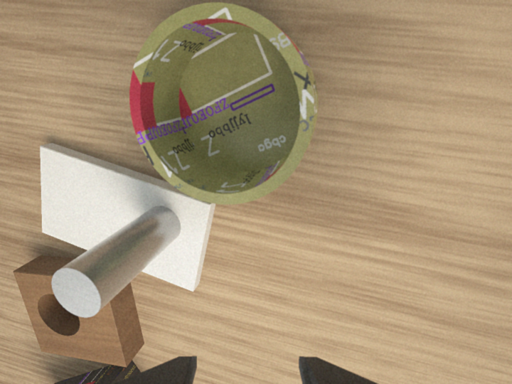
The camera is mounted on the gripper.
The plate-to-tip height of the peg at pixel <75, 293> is 6.4 centimetres.
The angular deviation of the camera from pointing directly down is 24°.
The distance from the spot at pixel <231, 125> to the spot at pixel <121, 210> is 8.2 centimetres.
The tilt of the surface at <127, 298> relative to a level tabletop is 90°.
